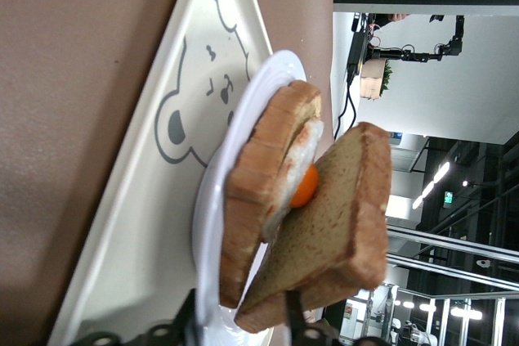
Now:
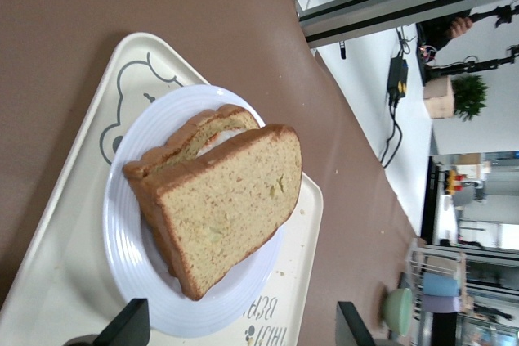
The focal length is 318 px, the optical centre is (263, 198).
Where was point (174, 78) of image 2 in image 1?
[234, 28]
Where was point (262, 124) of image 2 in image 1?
hidden
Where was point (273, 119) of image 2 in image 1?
hidden
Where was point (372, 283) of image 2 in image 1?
hidden
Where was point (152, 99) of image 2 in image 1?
[213, 55]
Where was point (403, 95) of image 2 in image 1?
[358, 73]
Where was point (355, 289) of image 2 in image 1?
hidden
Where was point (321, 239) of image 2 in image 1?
hidden
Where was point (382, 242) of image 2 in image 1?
hidden
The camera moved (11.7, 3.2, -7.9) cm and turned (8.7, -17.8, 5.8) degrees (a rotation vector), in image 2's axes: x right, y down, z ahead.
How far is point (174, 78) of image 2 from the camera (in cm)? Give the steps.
Match in image 1: (234, 28)
Lens distortion: small
With the camera's turn undone = (234, 28) rotated by (-8.7, 17.8, -5.8) degrees = (319, 83)
Disparity in x = 319 - 174 = 145 px
Pixels from centre = 319 - 263 = 56 px
Depth = (focal length · move right - pixels from centre · move ahead) / disparity = (318 · 11.7 - 56 · (-7.9)) / 145 = (3720.6 - (-442.4)) / 145 = 4163 / 145 = 28.7 cm
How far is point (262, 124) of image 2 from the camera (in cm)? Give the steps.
Match in image 1: hidden, so can't triangulate
Estimated depth ≈ 33.5 cm
